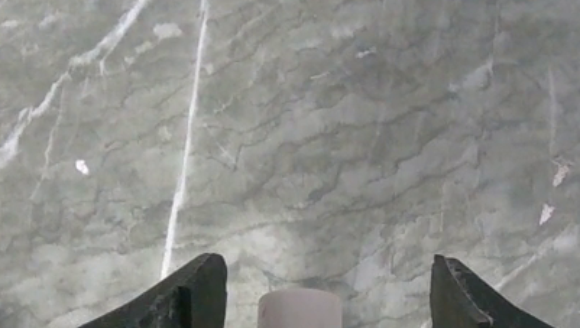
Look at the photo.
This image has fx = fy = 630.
[request] So how far is the surface at 366,155 from the surface at 265,117, in cm? No need to be exact. Say it as you would aloud.
[reply] Four centimetres
[request] How far off is the surface at 554,98 from whoever took this picture, in cm? No need to be exact. Say it as you would aloud.
[reply] Twenty-one centimetres
[request] how far is it the surface at 554,98 to the surface at 360,256
In cm, please. No need to be exact. Say it as you would aloud.
[reply] Nine centimetres
[request] What depth does the camera see the surface at 564,211 at, in cm? No need to be exact. Say it as you would aloud.
[reply] Twenty-one centimetres
